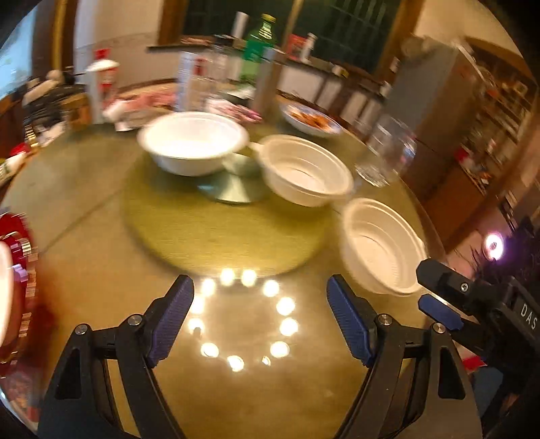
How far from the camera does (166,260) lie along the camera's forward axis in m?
0.21

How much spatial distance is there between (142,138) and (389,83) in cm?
194.2

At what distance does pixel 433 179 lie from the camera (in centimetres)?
117.5

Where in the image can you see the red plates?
[17, 270]

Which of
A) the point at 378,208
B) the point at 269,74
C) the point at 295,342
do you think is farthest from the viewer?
the point at 269,74

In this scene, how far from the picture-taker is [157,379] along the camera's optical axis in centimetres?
14.3

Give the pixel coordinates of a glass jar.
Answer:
(386, 152)

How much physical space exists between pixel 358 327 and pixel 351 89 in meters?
1.47

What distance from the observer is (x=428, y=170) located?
1.15 metres

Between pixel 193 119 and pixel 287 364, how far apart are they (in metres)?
0.38

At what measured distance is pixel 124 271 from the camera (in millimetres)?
205

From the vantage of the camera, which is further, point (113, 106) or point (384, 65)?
point (384, 65)

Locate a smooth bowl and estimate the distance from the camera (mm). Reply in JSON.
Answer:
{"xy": [192, 142], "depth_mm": 326}

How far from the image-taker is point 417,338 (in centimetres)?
6.0

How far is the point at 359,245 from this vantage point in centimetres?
27.5

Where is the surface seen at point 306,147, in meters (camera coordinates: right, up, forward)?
(0.081, 0.130, 0.345)

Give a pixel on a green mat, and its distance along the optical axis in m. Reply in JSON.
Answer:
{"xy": [216, 233], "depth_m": 0.249}

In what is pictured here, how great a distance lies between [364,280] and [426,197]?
168.3cm

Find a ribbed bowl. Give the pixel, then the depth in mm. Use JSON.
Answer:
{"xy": [305, 171], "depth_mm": 358}

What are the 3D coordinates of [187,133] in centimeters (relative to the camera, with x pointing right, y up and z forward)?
(-12.4, 14.9, 31.9)

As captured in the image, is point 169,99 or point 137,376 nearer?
point 137,376

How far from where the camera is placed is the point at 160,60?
1088 mm

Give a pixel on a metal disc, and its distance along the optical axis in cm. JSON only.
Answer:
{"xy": [233, 189], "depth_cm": 29.7}
